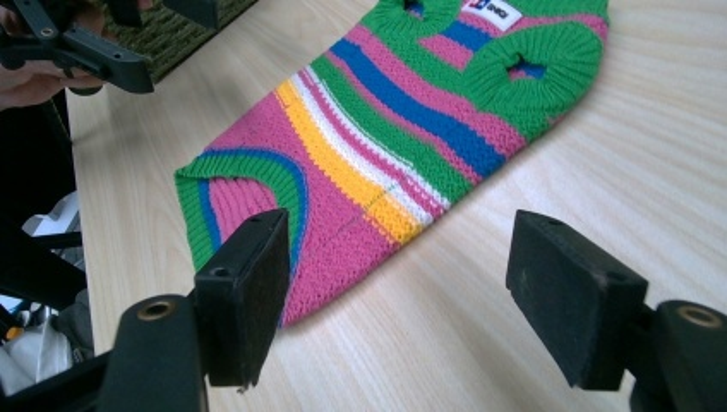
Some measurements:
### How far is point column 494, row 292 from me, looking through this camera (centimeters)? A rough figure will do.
16 cm.

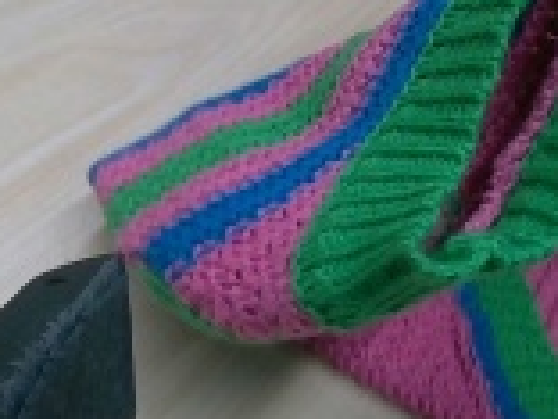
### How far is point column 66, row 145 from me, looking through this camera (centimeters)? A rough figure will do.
23 cm.

